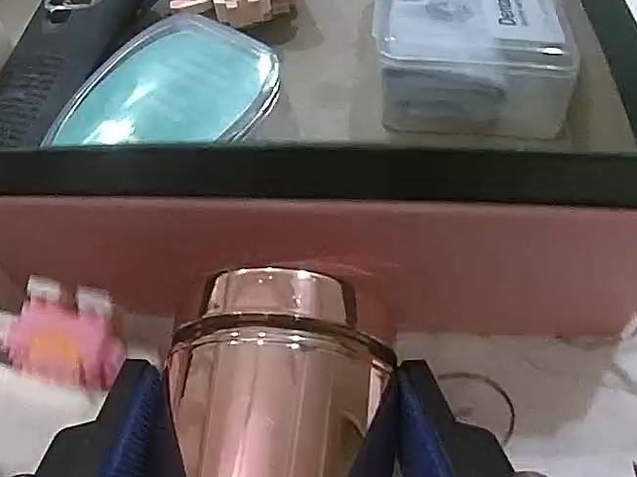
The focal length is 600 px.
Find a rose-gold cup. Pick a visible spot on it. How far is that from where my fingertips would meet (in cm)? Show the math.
Where the fingertips would meet: at (275, 392), depth ≈ 12.9 cm
Rose-gold cup: at (284, 361), depth ≈ 10.0 cm
Ahead = object depth - fingertip depth = 10.0 - 12.9 = -2.9 cm
Right of the fingertips ≈ 0.1 cm
Down from the fingertips ≈ -1.4 cm
Straight-line distance = √(ahead² + right² + down²) = √((-2.9)² + 0.1² + (-1.4)²) = 3.2 cm
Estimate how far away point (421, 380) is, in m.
0.105
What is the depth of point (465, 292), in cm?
12.3
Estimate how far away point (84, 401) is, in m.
0.120
